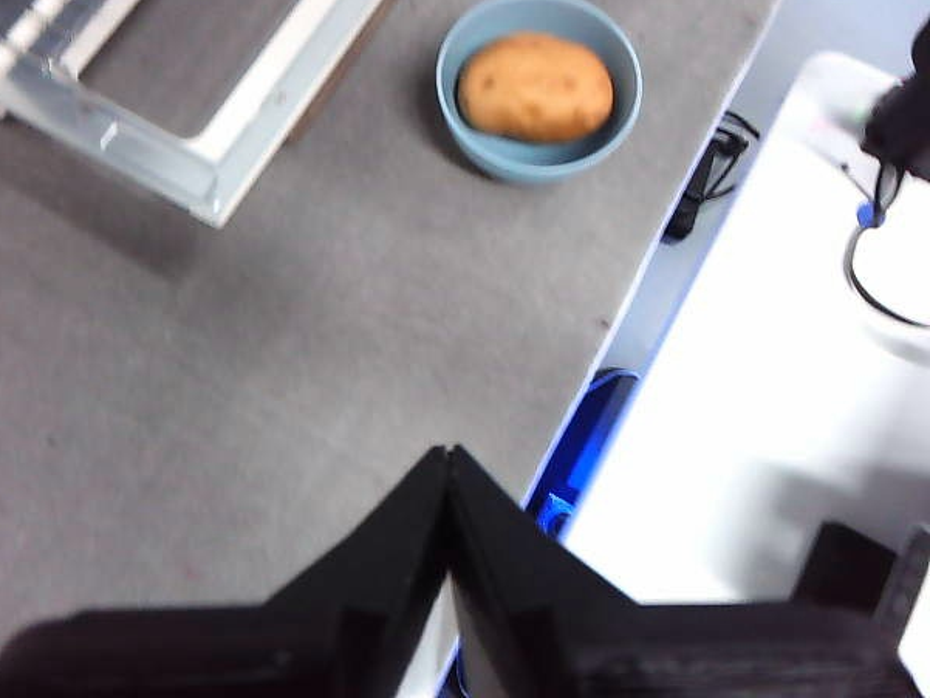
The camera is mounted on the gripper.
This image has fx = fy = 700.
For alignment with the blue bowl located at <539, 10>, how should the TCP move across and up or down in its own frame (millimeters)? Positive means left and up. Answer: (-56, 102)
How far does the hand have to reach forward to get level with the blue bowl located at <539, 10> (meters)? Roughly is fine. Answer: 0.37
